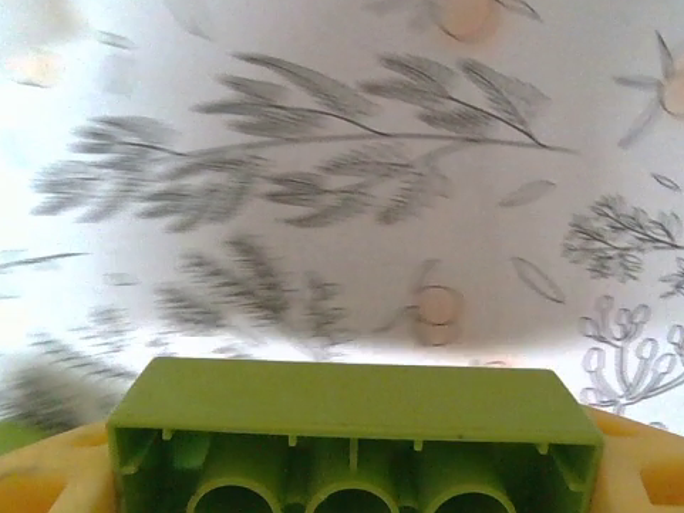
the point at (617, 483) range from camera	7 cm
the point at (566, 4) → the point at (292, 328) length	9 cm
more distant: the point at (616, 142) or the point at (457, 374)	The point at (616, 142)
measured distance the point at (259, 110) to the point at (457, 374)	7 cm
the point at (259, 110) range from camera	11 cm
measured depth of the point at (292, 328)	12 cm
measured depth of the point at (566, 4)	11 cm
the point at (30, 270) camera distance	12 cm
